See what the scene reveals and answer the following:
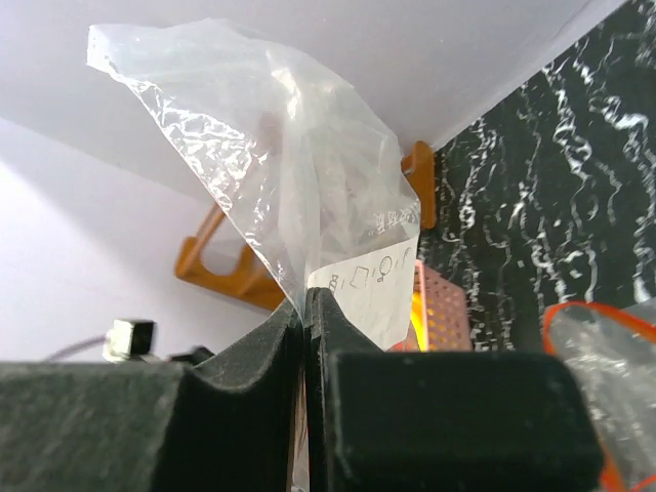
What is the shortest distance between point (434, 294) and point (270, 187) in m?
0.359

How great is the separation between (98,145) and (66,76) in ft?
0.566

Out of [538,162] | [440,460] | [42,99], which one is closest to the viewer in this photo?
[440,460]

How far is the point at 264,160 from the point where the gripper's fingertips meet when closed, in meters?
0.056

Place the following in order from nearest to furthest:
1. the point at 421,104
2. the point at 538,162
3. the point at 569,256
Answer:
the point at 569,256 → the point at 538,162 → the point at 421,104

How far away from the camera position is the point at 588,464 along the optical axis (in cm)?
2.9

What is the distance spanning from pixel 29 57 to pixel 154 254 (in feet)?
1.413

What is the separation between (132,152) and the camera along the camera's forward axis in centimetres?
89.8

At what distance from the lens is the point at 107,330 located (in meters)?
0.815

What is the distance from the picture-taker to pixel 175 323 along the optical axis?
2.913 ft

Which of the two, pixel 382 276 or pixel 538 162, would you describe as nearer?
pixel 382 276

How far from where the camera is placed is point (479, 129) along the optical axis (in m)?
0.631

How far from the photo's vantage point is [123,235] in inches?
35.26

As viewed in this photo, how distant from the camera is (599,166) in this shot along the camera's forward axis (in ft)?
1.382

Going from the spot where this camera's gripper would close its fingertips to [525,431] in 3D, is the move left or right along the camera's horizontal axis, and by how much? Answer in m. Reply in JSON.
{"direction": "right", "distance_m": 0.023}

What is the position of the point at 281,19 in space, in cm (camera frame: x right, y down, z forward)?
(-7.0, -34.1, 59.3)

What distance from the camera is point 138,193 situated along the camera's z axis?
94.7 cm

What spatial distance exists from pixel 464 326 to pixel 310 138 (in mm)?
387

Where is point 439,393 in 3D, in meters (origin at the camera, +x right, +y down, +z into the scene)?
(0.009, 0.012, 0.032)

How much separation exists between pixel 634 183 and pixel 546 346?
177mm

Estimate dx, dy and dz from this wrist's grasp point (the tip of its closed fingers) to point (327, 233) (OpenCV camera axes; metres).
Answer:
(0.008, -0.023, 0.015)

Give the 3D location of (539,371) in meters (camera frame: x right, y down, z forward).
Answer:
(0.018, 0.010, 0.034)

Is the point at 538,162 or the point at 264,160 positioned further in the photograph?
the point at 538,162

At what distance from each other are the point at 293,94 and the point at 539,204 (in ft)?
1.310

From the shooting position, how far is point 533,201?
1.583ft

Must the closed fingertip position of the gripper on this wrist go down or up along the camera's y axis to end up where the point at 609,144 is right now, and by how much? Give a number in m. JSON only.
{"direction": "up", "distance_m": 0.128}

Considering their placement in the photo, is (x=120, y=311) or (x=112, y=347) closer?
(x=112, y=347)
